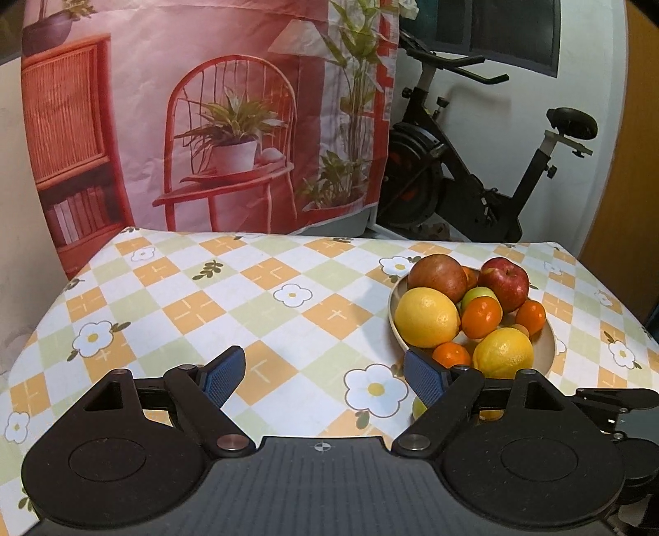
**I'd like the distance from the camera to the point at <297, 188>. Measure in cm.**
That's 99.7 cm.

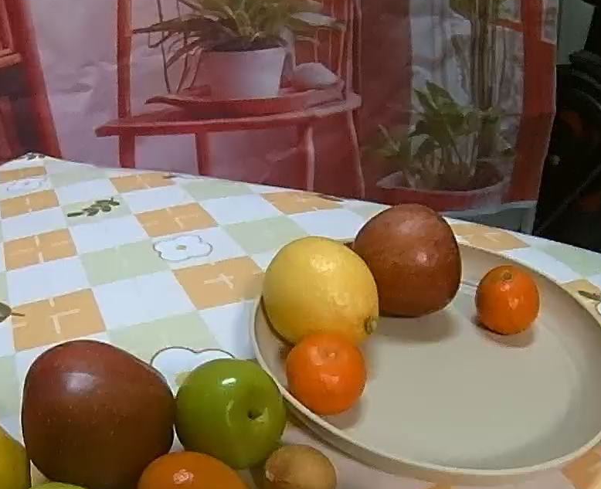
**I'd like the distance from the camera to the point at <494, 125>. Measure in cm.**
That's 116.9 cm.

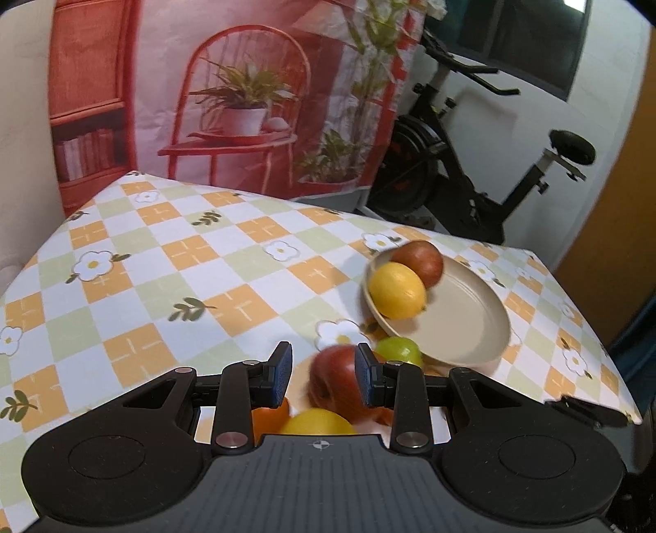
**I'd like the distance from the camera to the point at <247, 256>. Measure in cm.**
That's 36.2 cm.

